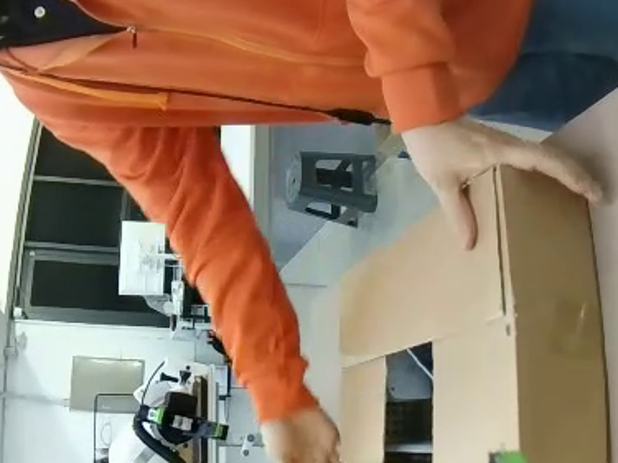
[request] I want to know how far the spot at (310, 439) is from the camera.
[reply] The camera is 69.7 centimetres from the spot at (310, 439).
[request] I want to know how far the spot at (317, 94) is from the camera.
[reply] The camera is 63.7 centimetres from the spot at (317, 94).
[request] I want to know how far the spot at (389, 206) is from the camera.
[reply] The camera is 276.5 centimetres from the spot at (389, 206).
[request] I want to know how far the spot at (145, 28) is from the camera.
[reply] The camera is 54.8 centimetres from the spot at (145, 28).
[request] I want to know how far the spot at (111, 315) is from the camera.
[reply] The camera is 509.9 centimetres from the spot at (111, 315).
